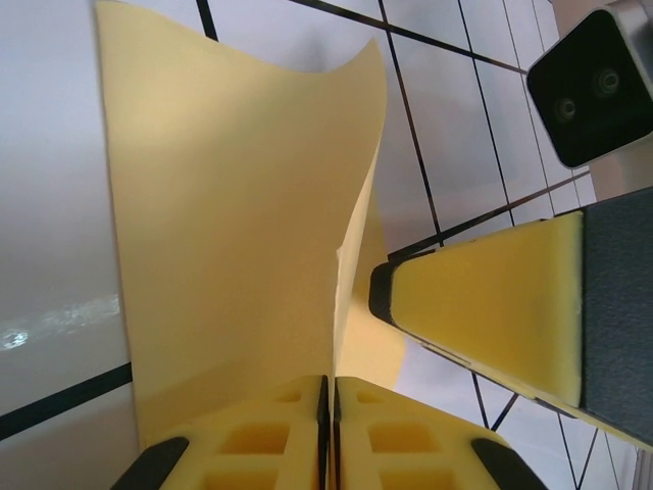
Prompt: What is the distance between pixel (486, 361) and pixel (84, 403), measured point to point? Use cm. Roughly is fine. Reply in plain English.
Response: Pixel (486, 361) and pixel (84, 403) are 8 cm apart.

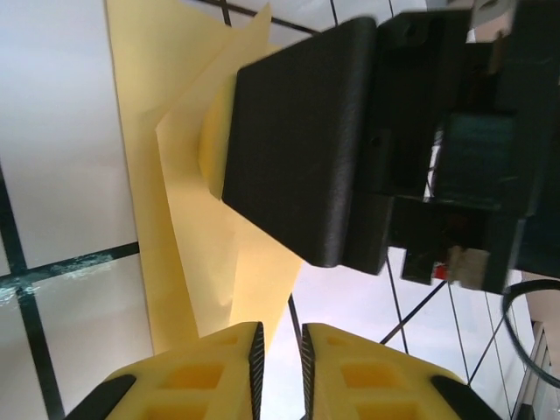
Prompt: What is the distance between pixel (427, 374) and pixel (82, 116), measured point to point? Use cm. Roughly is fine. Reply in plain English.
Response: Pixel (427, 374) and pixel (82, 116) are 12 cm apart.

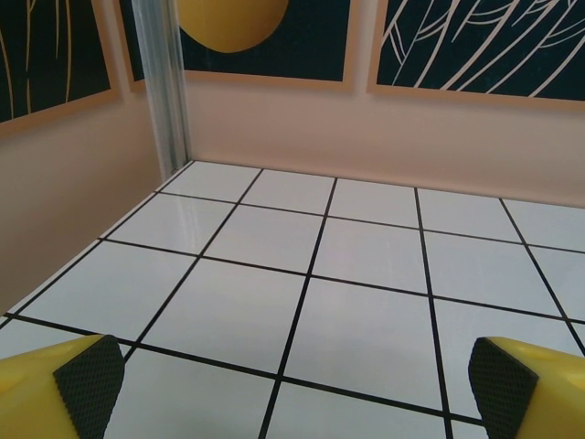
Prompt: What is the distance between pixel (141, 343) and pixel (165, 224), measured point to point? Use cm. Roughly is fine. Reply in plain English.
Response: Pixel (141, 343) and pixel (165, 224) are 15 cm apart.

